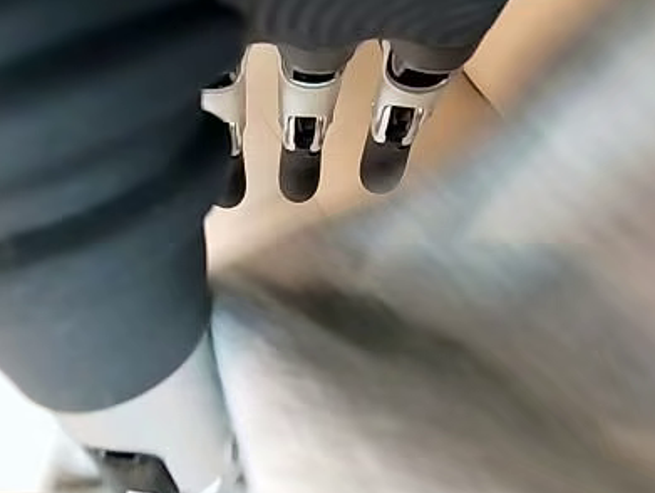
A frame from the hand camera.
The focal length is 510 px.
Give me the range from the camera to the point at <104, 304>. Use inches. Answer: About 2.7 inches.
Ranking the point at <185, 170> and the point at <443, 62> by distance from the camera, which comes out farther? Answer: The farther one is the point at <443, 62>.
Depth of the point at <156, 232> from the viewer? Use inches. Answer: 2.5 inches, roughly.
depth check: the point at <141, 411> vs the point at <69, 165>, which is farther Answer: I'd go with the point at <141, 411>.
